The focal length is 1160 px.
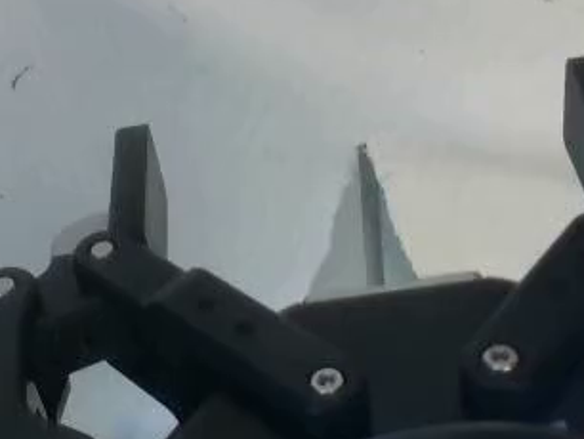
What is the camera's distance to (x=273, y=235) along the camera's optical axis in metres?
0.567

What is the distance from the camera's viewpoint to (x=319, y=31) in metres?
0.495

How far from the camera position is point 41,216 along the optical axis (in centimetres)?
55.6

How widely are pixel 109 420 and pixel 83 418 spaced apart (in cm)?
1.5

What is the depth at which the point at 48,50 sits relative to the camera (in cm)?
49.7

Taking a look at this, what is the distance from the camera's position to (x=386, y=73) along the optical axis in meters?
0.510

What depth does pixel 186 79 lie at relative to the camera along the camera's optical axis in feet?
1.668

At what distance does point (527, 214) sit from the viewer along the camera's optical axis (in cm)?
56.4

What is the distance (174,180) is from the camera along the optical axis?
542mm

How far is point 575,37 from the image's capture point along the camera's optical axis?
1.650 ft

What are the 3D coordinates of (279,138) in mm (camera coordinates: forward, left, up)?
(530, 6, 37)

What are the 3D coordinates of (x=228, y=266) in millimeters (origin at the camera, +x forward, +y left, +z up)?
(578, 32, -23)

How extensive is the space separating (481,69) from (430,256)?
0.106 metres

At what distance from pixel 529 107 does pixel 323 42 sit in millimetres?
98

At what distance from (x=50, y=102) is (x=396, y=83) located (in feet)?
0.500

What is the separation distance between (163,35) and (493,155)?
0.161m

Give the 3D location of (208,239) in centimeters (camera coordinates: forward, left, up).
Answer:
(56.7, 4.1, -1.0)
